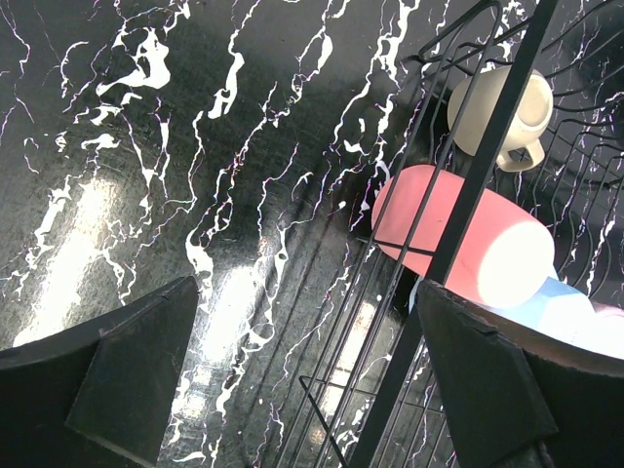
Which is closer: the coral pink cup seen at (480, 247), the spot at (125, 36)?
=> The coral pink cup seen at (480, 247)
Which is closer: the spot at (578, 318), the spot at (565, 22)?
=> The spot at (578, 318)
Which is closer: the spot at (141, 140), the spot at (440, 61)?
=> The spot at (141, 140)
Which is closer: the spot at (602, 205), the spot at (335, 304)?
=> The spot at (335, 304)
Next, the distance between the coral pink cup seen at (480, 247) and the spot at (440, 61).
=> About 0.210 metres
